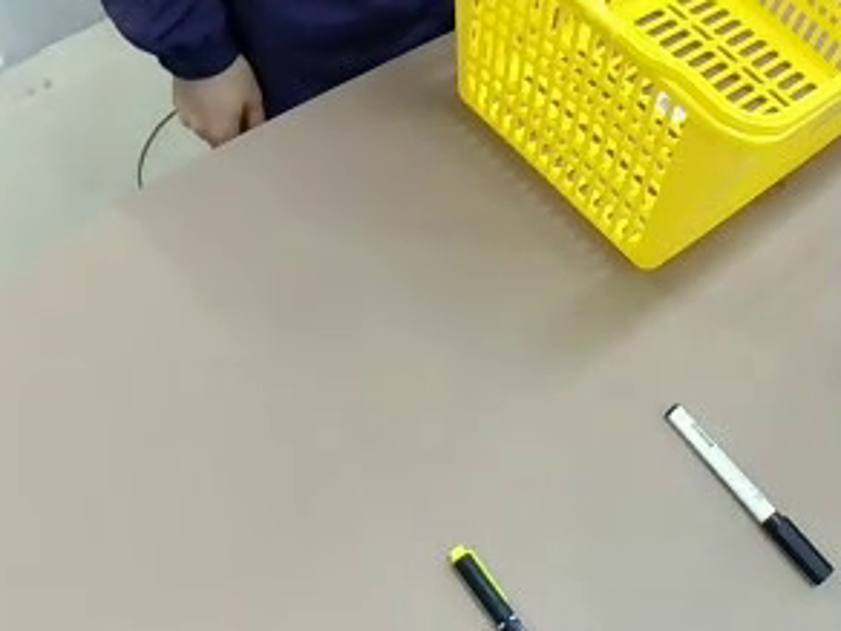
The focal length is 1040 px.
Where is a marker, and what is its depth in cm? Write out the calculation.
Location: (779, 528)
Opposite edges: (670, 409), (826, 579)
Span in the image = sqrt((826 - 670)^2 + (579 - 409)^2) = 231 px
Physical span ≈ 13.7 cm
Distance from the camera = focal length * physical span / span in the image = 1040 * 13.7 / 231 = 61.7 cm
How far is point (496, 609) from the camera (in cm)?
53.7
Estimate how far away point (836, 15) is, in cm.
75.1
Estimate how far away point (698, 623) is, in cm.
55.8
